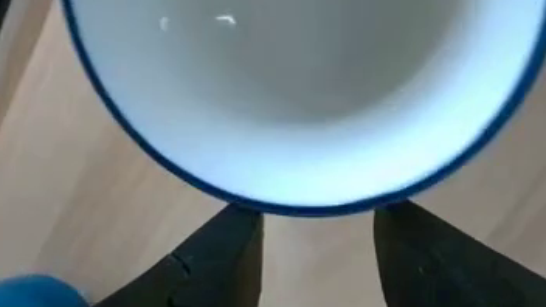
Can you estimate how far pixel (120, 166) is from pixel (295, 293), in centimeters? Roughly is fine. Straight line: 9 centimeters.
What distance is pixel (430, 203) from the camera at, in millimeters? The depth is 197 millimeters.
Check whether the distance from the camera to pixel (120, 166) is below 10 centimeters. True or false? false
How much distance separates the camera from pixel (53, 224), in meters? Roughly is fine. 0.23 meters or so.
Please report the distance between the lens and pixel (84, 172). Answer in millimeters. Estimated at 219 millimeters.
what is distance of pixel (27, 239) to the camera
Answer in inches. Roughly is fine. 9 inches or so.
